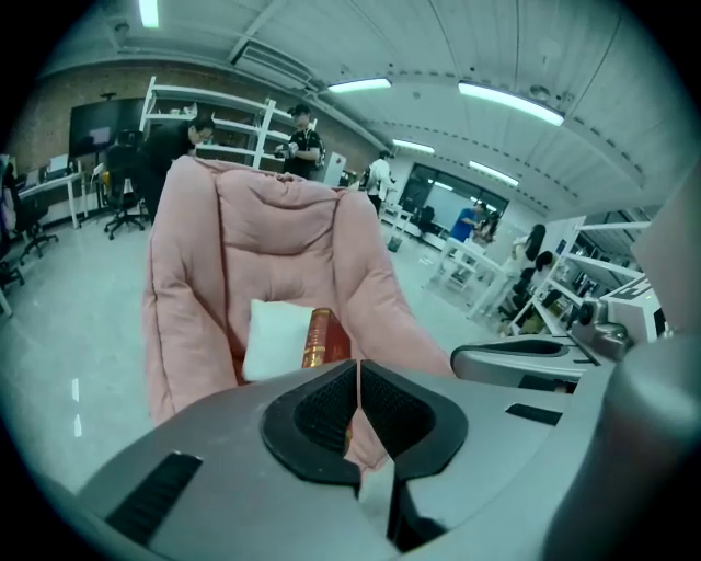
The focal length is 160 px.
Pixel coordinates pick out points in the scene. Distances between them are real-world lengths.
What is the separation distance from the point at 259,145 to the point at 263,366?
350.0cm

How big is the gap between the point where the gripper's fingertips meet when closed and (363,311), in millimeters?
385

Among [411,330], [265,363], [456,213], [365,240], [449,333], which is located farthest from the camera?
[456,213]

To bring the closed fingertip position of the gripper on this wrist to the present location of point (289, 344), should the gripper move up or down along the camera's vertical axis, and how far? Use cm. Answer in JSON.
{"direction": "down", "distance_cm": 10.4}

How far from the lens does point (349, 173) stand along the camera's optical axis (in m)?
4.302

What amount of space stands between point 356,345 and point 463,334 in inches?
69.14

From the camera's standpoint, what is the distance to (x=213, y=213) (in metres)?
0.304

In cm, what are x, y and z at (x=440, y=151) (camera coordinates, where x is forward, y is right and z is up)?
(357.0, 240.5, 352.4)

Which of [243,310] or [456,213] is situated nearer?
[243,310]

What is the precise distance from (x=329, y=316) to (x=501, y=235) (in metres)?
4.095

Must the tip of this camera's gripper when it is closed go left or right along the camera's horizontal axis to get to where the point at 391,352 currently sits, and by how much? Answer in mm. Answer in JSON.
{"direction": "right", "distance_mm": 93}

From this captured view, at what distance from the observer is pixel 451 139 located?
2.735 m

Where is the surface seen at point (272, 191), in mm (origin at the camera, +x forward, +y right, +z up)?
(391, -219, 240)

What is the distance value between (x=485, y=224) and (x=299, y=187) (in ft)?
11.679

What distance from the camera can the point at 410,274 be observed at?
2.495 metres

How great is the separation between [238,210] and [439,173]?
5892 mm

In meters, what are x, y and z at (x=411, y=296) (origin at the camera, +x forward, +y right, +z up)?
(1.987, 0.720, -0.208)

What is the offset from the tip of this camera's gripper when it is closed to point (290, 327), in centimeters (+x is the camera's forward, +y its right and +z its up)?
(28.2, -16.4, -6.6)

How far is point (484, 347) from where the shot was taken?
9.9 centimetres

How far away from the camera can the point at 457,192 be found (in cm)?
419.3

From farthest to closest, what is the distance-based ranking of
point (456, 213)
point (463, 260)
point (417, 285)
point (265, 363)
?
point (456, 213)
point (463, 260)
point (417, 285)
point (265, 363)

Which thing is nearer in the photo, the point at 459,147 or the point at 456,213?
the point at 459,147

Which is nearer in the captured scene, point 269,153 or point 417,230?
point 269,153

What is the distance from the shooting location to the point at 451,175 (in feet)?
13.574

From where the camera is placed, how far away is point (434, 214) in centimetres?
469.5

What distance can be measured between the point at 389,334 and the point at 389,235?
10.196 feet

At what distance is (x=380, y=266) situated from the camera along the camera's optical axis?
0.519 metres
